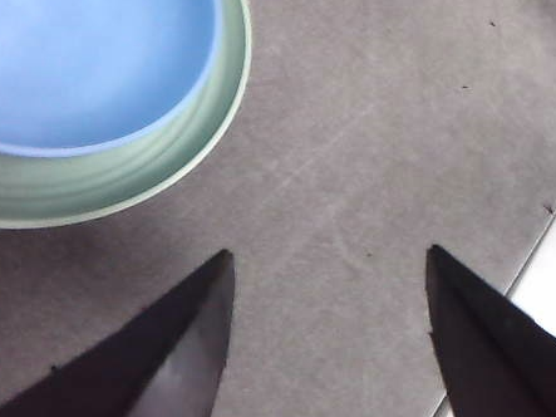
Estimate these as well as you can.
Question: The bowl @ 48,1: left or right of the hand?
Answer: left

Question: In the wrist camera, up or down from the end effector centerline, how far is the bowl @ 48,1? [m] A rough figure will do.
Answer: up: 0.03 m

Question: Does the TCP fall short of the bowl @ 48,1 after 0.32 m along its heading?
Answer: no

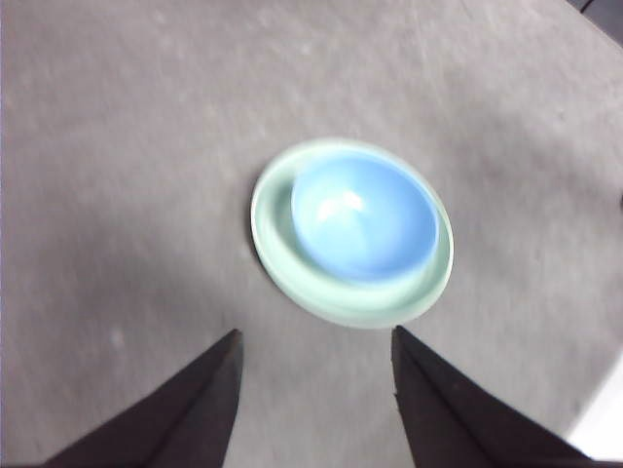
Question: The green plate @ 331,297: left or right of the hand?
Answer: right

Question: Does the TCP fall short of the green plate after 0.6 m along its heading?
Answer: no

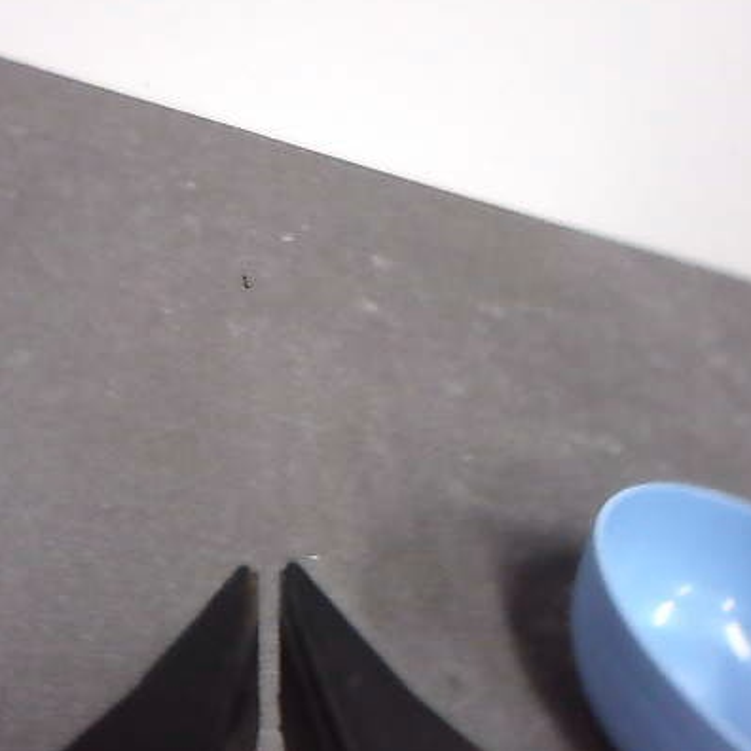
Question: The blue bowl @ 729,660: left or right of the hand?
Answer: right

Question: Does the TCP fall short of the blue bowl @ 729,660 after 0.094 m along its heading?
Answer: yes

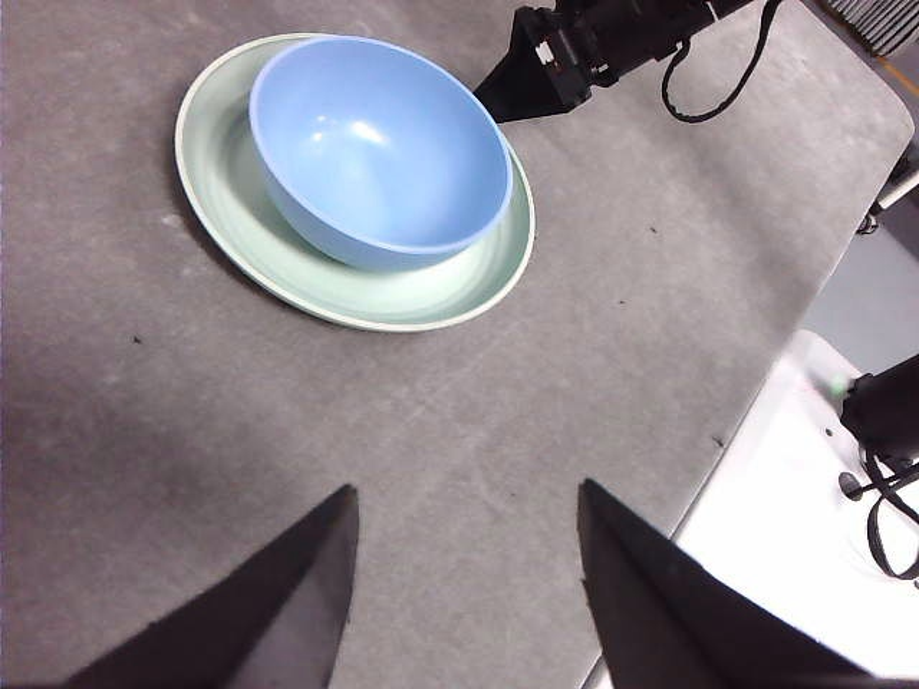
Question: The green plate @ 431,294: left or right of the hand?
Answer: left

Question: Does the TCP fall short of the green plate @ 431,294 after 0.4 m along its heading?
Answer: no

